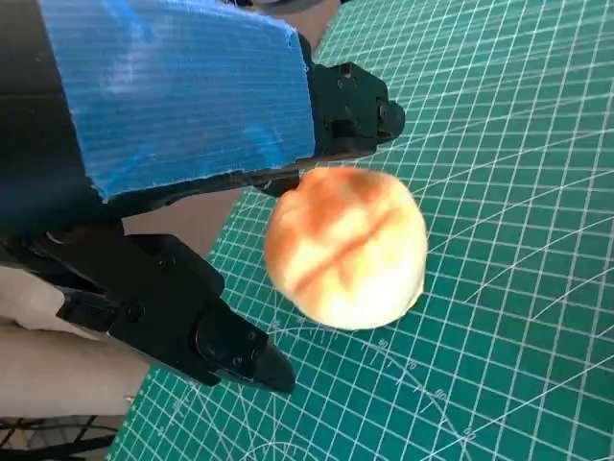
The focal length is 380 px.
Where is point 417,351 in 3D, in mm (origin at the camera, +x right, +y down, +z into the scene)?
(46, 49, 156)

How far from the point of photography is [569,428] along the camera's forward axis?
0.119 meters

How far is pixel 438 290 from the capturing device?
0.536ft

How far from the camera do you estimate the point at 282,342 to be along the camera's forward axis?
194mm

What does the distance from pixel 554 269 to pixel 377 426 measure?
0.092 m

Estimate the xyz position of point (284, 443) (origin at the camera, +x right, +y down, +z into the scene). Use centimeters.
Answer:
(-1.0, 9.4, 16.8)

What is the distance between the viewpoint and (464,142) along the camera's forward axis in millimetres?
192

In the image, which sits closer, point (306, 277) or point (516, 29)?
point (306, 277)

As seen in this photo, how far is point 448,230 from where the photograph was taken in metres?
0.174

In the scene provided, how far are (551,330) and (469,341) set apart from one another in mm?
28

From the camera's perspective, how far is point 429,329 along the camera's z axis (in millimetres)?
157

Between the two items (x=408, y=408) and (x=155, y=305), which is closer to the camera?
(x=155, y=305)

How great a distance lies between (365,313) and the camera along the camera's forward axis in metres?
0.145

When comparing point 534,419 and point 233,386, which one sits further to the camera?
point 233,386

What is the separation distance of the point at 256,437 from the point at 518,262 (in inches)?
5.52

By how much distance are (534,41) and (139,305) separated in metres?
0.229

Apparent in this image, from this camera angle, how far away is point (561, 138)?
16.6 centimetres

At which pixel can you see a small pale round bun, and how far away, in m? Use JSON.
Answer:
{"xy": [345, 247], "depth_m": 0.148}
